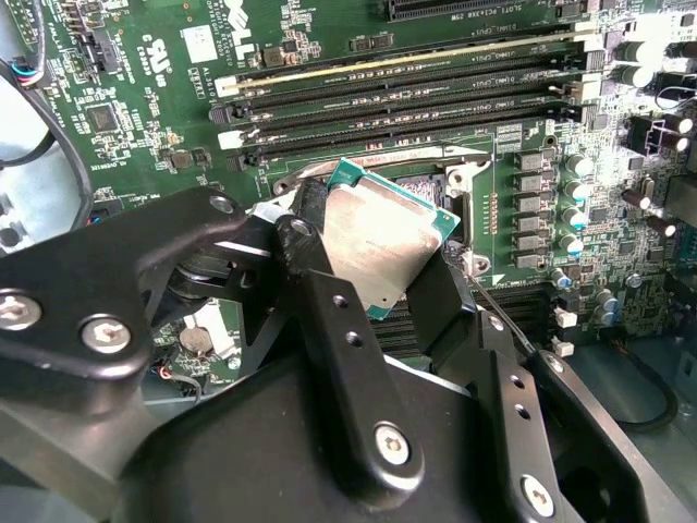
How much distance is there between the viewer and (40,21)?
16.6cm

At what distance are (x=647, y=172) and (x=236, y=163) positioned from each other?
19.1 centimetres

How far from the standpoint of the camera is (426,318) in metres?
0.137

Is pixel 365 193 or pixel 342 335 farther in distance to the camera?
pixel 365 193

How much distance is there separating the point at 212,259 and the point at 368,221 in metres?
0.051

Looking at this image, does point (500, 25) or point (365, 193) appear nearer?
point (365, 193)

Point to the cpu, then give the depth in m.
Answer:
(382, 234), 0.138 m

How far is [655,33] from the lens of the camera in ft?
0.575

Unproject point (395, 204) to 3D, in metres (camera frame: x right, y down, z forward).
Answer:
(0.015, -0.017, 0.135)

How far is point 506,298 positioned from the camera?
0.235 metres

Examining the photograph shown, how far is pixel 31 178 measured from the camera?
215 millimetres

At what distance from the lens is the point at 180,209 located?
98 mm

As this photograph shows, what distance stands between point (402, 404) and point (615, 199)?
0.628ft

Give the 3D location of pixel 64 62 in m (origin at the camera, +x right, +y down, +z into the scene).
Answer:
(-0.120, -0.084, 0.182)

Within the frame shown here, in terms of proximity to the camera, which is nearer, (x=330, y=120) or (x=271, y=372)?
(x=271, y=372)

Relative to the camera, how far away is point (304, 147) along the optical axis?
19.4 cm

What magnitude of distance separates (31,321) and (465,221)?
0.186 meters

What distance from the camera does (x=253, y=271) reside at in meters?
0.113
